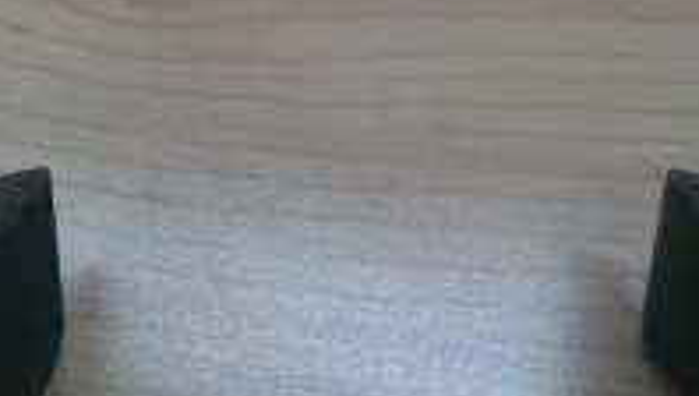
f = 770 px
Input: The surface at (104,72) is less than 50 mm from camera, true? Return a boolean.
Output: false
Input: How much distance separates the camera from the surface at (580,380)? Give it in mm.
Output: 103 mm
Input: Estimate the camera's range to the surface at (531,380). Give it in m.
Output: 0.103 m
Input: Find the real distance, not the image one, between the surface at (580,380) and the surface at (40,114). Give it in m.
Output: 0.087 m
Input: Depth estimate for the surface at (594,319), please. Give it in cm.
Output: 10.7 cm
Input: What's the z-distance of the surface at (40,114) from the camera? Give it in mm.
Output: 115 mm
